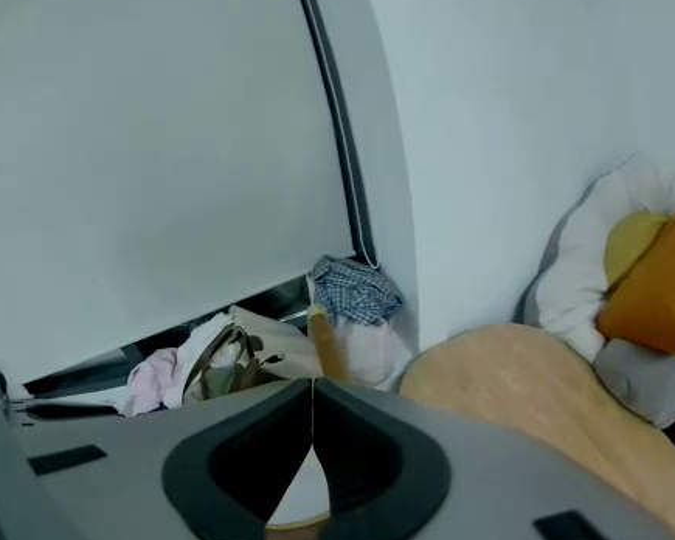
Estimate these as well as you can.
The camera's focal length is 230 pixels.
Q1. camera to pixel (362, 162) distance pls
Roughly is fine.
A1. About 23 in.

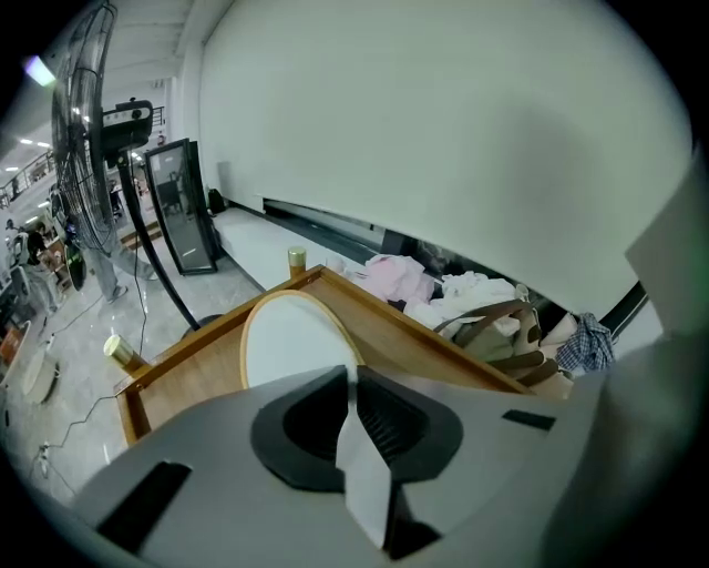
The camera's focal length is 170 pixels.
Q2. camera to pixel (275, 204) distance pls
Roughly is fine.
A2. About 41 in.

